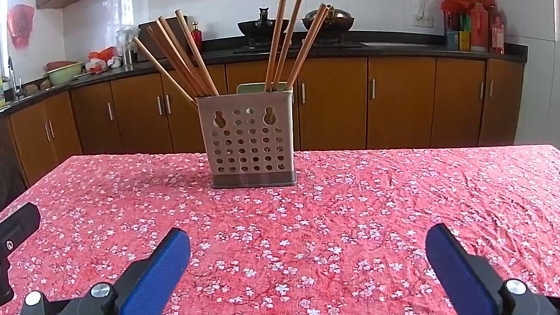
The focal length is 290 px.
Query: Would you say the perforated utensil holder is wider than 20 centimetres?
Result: nope
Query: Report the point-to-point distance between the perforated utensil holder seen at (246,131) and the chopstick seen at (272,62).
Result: 10.3 centimetres
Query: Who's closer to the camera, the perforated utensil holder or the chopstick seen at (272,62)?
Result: the chopstick
